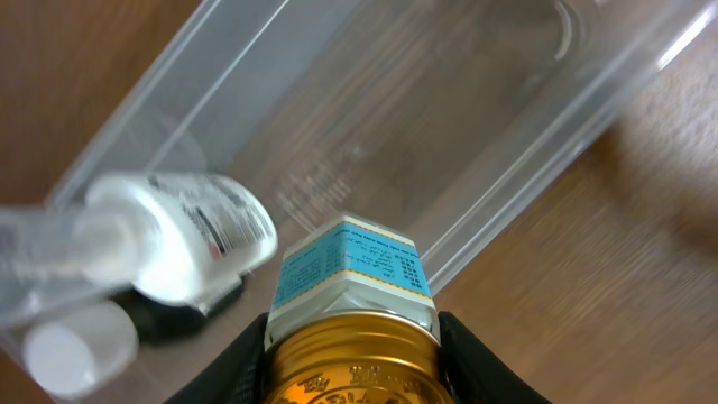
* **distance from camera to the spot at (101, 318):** 0.141 m
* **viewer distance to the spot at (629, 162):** 0.214 m
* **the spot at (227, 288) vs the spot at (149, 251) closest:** The spot at (149, 251)
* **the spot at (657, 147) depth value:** 0.212 m
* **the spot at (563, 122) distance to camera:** 0.216 m
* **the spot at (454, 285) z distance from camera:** 0.231 m
